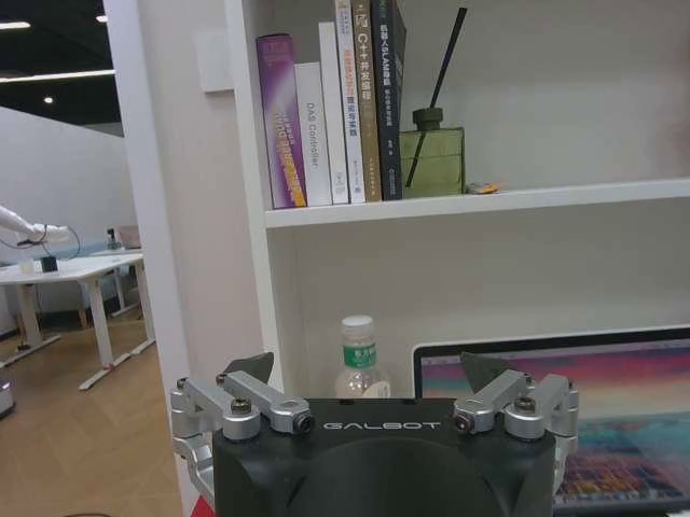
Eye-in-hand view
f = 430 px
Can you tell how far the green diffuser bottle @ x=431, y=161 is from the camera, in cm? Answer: About 57.0 centimeters.
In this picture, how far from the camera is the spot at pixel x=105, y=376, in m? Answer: About 2.756 meters.
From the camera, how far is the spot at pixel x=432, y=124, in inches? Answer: About 22.3 inches.
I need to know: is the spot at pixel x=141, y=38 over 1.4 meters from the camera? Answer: Nope.
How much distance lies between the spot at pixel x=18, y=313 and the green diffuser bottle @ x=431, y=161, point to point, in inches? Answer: About 169.3 inches.
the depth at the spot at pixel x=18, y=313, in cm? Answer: About 364.6 centimeters.
